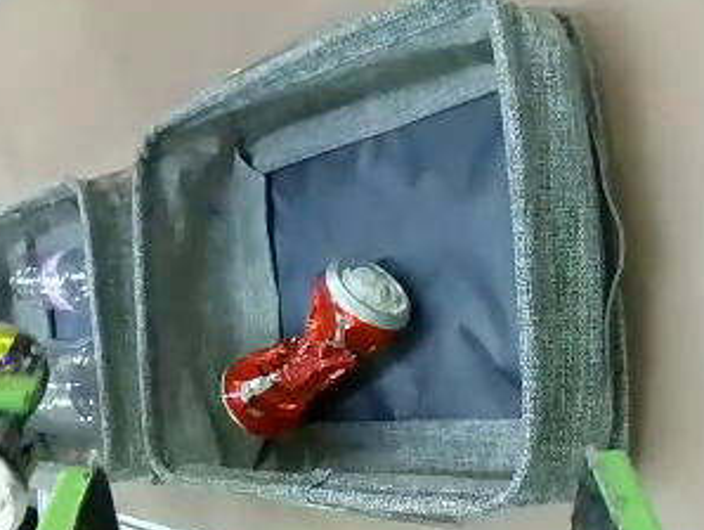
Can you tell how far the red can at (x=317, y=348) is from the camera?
About 46.5 centimetres
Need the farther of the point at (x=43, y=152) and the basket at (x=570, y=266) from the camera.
The point at (x=43, y=152)
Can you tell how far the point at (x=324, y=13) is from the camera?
About 53.1 centimetres
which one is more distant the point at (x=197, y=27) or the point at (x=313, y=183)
The point at (x=197, y=27)
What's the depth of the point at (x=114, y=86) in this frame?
About 73.3 centimetres
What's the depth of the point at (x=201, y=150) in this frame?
About 54.4 centimetres
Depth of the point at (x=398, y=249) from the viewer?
About 47.0 centimetres
